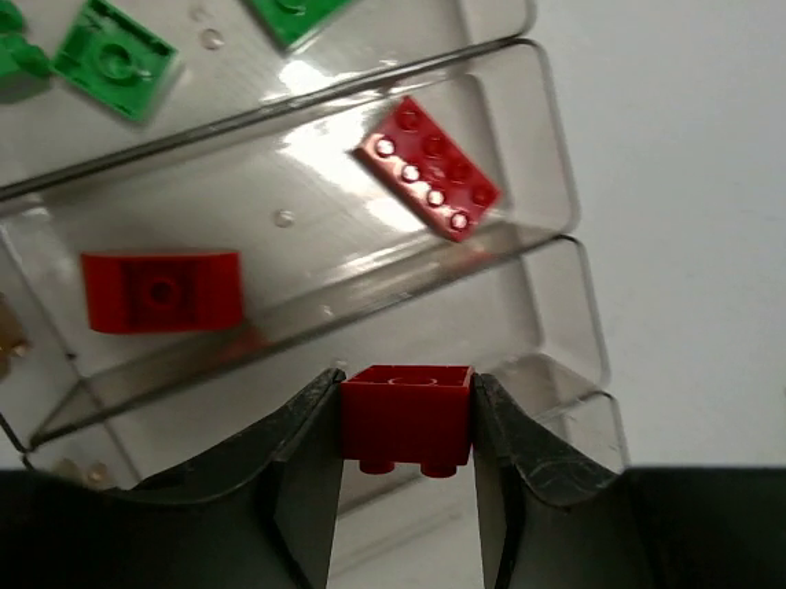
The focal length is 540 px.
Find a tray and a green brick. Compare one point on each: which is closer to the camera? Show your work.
Tray: at (352, 253), depth ≈ 26.4 cm
Green brick: at (107, 54), depth ≈ 19.8 cm
Comparison: 19.8 < 26.4
Closer to the camera: green brick
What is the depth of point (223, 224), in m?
0.243
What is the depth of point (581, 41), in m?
0.273
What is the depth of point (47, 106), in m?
0.213
